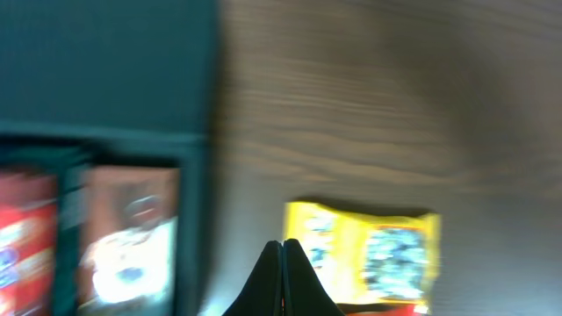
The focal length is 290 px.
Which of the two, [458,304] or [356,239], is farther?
[458,304]

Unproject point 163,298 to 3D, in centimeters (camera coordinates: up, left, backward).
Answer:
(-13.2, 10.7, -26.4)

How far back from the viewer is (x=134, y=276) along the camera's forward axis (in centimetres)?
25.8

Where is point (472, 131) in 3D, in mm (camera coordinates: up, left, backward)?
(30, -227, -330)

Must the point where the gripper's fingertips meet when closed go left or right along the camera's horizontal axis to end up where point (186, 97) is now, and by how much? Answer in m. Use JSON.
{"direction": "left", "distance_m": 0.082}

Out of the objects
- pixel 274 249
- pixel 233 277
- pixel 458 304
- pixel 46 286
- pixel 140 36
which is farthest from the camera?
pixel 458 304

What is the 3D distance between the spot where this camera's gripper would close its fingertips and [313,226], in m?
0.21

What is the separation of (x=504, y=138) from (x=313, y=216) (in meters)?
0.25

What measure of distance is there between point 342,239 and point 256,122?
150mm

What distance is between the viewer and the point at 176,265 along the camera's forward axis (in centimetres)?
27.7

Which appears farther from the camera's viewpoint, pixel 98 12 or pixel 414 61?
pixel 414 61

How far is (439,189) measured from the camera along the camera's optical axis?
1.069ft

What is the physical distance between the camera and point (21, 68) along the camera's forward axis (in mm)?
231

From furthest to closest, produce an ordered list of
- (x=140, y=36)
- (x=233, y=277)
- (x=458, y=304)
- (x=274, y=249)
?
(x=458, y=304), (x=233, y=277), (x=140, y=36), (x=274, y=249)

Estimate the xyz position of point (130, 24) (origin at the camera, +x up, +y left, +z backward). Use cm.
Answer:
(12.5, 14.0, -26.7)

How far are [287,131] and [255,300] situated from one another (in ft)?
0.83

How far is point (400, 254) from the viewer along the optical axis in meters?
0.29

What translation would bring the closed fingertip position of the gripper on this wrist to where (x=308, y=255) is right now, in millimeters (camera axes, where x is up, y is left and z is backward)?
(-68, -32, -201)

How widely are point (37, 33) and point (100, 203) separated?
6.20 inches

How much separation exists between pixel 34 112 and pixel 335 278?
0.30 metres

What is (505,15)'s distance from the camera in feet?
1.09

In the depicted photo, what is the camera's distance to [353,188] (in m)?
0.31

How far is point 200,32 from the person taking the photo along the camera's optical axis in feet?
0.93

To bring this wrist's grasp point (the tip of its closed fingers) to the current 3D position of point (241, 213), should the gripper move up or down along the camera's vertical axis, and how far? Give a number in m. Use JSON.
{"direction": "down", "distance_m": 0.025}

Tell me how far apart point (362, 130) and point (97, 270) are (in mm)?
291

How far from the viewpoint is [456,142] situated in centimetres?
32.8

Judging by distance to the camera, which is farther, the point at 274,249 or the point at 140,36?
the point at 140,36
